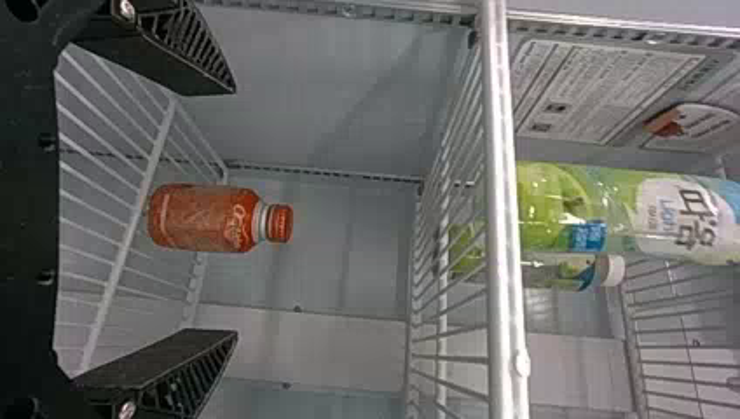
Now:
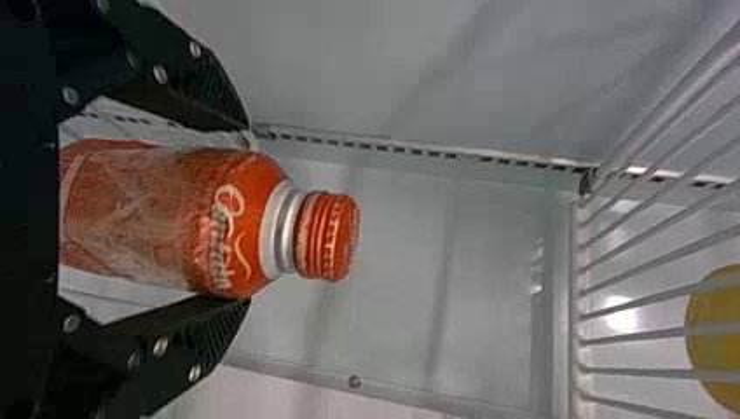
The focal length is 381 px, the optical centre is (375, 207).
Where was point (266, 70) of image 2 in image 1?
[236, 135]
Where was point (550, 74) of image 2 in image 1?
[384, 140]
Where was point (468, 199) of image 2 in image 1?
[360, 200]
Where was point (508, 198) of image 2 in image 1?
[383, 198]
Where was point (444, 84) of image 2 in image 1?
[335, 143]
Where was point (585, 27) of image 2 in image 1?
[391, 124]
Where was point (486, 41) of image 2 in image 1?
[350, 127]
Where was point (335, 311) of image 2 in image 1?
[283, 271]
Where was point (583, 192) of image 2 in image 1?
[420, 194]
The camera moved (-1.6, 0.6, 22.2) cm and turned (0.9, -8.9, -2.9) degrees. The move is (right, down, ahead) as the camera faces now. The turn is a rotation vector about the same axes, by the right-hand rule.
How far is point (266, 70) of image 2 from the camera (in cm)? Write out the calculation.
In image 1: (236, 135)
Lens distortion: small
Corrected for the turn = (236, 135) rotated by (-0.9, 8.9, 2.9) degrees = (304, 139)
Disparity in y = 139 − 70 = 69 px
Pixels from centre = 139 − 207 = -68 px
Depth = (focal length × move down − pixels from centre × move ahead) ÷ disparity = (381 × 0.6 − (-68) × 22.2) ÷ 69 = (228.6 − (-1509.6)) ÷ 69 = 1738.2 ÷ 69 = 25.2 cm
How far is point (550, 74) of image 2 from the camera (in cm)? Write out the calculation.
In image 1: (384, 140)
Lens distortion: small
Corrected for the turn = (384, 140) rotated by (-0.9, 8.9, 2.9) degrees = (447, 147)
Disparity in x = 447 − 550 = -103 px
Pixels from centre = 447 − 375 = 72 px
Depth = (focal length × move right − pixels from centre × move ahead) ÷ disparity = (381 × (-1.6) − 72 × 22.2) ÷ (-103) = (-609.6 − 1598.4) ÷ (-103) = -2208 ÷ (-103) = 21.4 cm
